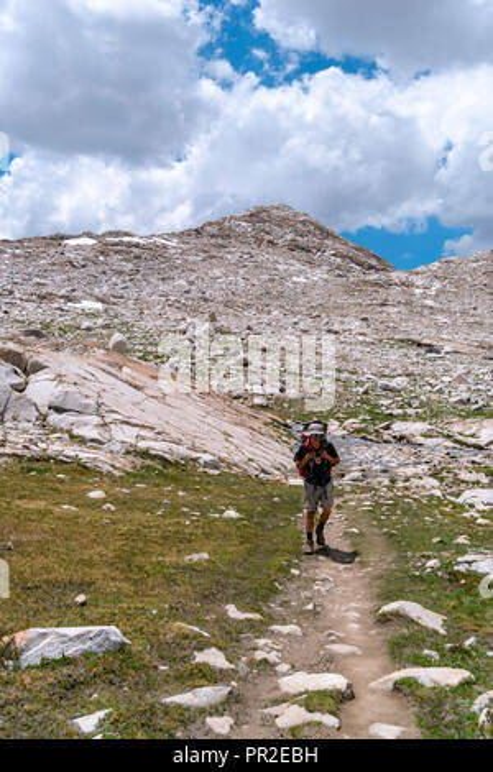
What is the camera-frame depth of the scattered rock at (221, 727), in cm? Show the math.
Edges: (205, 724), (234, 724)
Real span across the line of sight: about 34.3 cm
Span in the image = 234 - 205 = 29 px
Focal length: about 520 px
Distance = focal length * real span / span in the image = 520 * 34.3 / 29 = 615.0 cm
